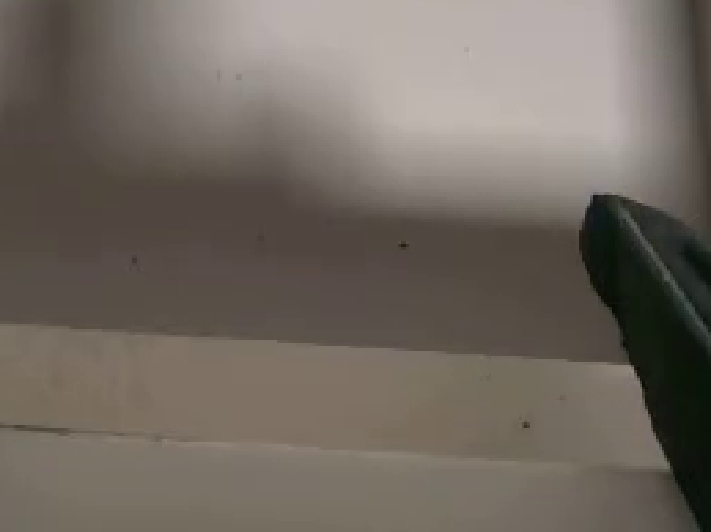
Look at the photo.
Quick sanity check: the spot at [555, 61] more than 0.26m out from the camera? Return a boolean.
True

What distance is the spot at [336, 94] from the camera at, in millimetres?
333mm

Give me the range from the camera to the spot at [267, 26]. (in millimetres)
333mm

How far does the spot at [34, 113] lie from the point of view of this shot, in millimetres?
308mm

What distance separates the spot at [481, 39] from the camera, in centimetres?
34.9cm

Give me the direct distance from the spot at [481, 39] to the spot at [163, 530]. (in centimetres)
26.9cm

